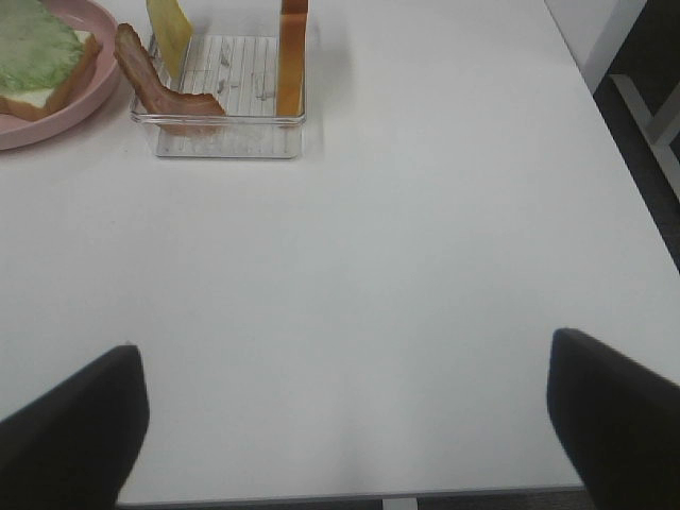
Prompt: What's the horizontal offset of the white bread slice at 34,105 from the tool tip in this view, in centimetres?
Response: 23.9 centimetres to the left

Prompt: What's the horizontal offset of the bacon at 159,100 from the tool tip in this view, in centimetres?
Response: 13.8 centimetres to the left

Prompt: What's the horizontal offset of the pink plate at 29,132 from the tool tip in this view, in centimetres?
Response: 23.5 centimetres to the left

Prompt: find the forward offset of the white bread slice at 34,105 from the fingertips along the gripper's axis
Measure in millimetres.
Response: 345 millimetres

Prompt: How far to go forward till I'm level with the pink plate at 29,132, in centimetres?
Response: 32.2 centimetres

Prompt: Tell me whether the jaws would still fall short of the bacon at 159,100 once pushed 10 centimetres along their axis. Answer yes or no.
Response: yes

